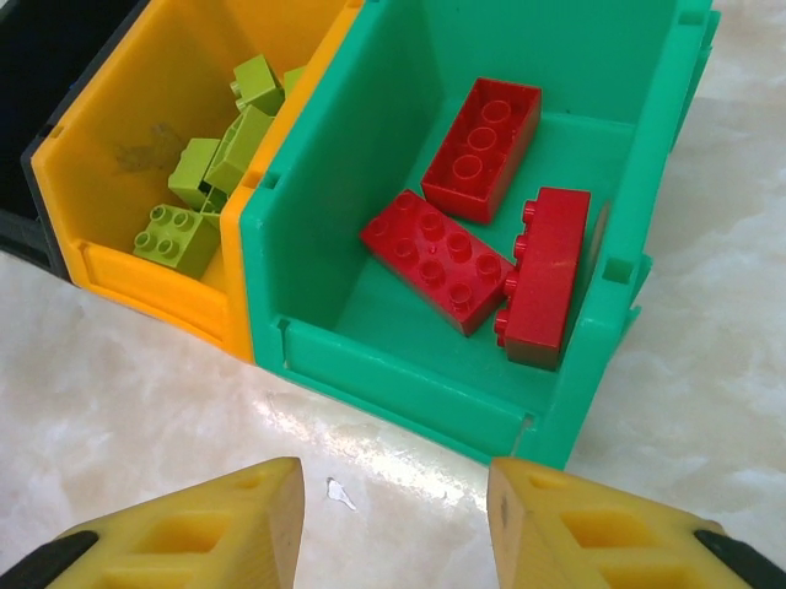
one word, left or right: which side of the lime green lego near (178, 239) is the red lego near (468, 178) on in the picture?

right

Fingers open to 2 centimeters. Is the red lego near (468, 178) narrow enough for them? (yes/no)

no

